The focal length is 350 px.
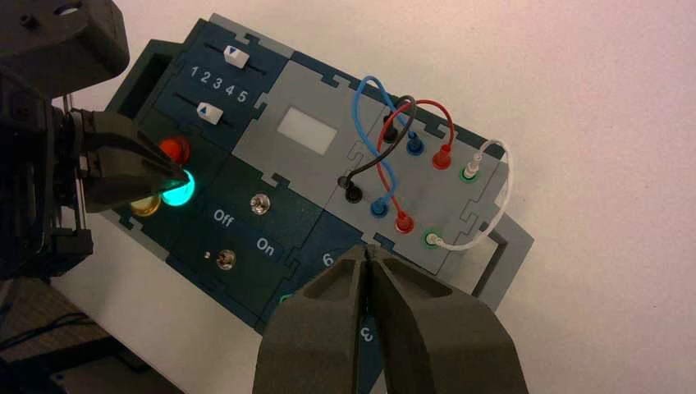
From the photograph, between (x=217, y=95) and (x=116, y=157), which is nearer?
(x=116, y=157)

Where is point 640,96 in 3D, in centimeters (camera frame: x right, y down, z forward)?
(28.2, -9.4, 33.2)

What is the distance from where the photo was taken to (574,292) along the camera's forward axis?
0.31 m

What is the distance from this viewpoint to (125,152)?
0.23 meters

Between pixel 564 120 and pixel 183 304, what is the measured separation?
0.44m

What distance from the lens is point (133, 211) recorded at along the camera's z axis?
0.31 meters

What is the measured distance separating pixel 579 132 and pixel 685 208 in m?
0.11

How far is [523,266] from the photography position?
1.057ft

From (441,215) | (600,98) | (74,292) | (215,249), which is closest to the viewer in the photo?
(441,215)

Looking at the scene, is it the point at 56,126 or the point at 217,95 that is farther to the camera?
the point at 217,95

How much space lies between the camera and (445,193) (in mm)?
264

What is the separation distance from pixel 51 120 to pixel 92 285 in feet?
0.97

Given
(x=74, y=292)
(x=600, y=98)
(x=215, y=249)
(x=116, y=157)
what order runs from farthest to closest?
(x=74, y=292)
(x=600, y=98)
(x=215, y=249)
(x=116, y=157)

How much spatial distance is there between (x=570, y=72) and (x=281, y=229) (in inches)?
12.69

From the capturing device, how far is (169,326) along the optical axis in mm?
377

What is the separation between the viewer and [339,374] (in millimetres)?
69

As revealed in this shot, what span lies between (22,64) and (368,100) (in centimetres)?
21.2

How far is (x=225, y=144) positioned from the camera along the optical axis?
0.31 m

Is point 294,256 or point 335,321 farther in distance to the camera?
point 294,256

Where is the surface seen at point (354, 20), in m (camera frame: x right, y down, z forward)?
(0.010, -0.202, 0.404)

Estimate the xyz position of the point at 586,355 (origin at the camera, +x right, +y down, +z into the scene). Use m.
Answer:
(0.208, 0.139, 0.300)

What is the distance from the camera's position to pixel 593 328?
302mm

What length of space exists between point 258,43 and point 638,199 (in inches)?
14.73
